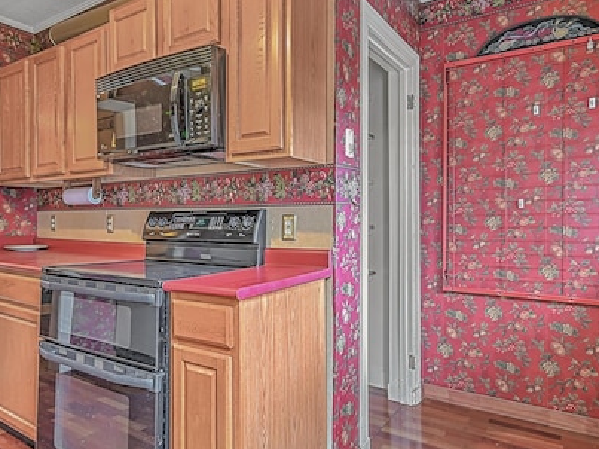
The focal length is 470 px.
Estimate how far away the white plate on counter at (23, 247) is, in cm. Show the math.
Edge pixels: (4, 248), (48, 247)
True size ~ 30.0 cm
Size in pixels = sqrt((48 - 4)**2 + (248 - 247)**2) = 44 px
Depth = focal length * true size / size in pixels = 470 * 30.0 / 44 = 320.5 cm
